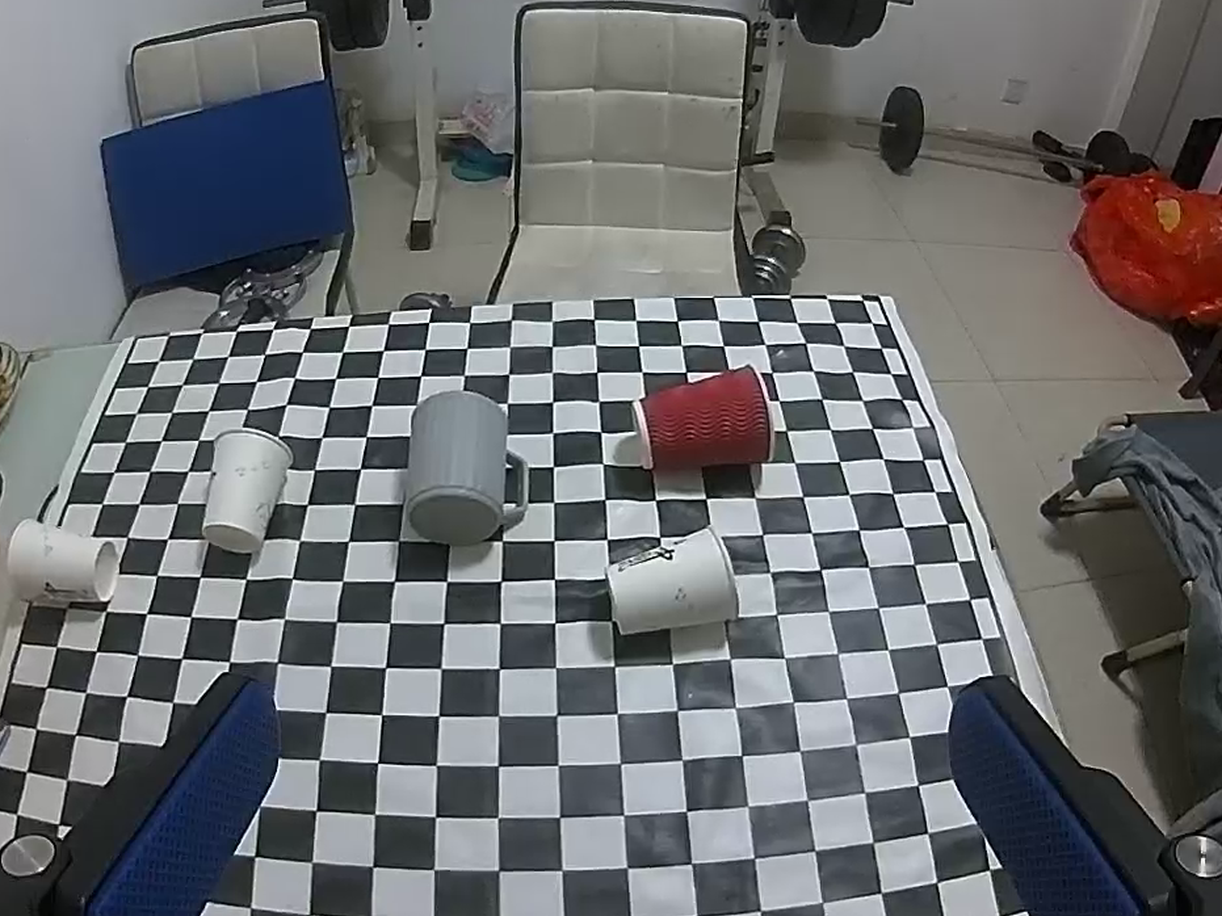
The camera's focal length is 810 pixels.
Would the claim 'the white paper cup @ (246, 488) sits to the left of the red cup @ (705, 420) from the camera's view' be accurate?
A. no
B. yes
B. yes

Which half, top or bottom, does the white paper cup @ (246, 488) occupy after the frame is given a three-quarter turn clockwise?
A. top
B. bottom
B. bottom

To push the red cup @ (705, 420) away from the grey mug @ (462, 469), should I put my hand on the left or right side of the red cup @ (705, 420), as seen from the camera?
A. left
B. right
A. left

